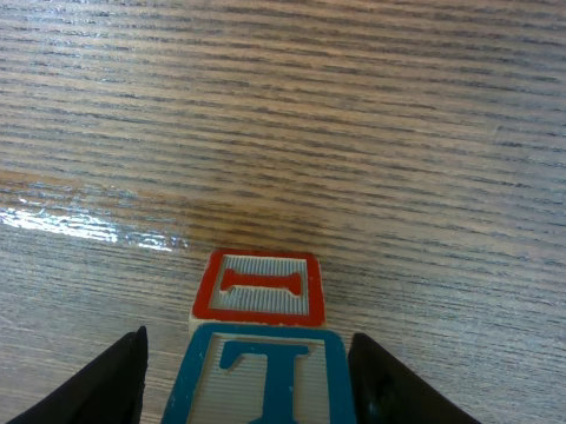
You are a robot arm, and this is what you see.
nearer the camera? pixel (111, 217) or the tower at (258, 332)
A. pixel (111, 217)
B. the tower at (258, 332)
B
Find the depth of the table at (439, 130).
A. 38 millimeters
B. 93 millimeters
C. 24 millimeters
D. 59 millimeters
B
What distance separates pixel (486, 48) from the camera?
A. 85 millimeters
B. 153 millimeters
A
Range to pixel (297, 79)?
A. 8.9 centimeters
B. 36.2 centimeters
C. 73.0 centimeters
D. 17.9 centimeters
A
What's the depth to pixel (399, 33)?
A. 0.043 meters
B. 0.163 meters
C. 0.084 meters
C
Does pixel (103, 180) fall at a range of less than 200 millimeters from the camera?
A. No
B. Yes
B
